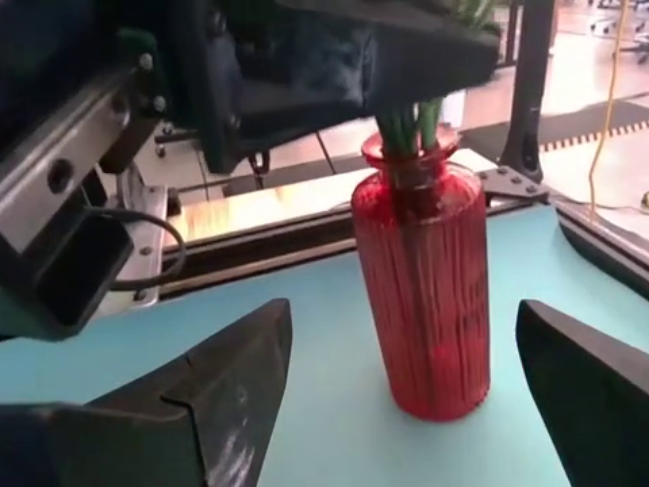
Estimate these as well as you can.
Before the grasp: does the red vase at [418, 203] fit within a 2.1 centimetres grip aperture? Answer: No.
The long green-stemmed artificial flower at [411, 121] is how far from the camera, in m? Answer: 0.146 metres.
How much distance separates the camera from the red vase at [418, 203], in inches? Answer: 6.2 inches.
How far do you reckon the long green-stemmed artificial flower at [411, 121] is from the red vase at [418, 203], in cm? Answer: 2.9 centimetres.
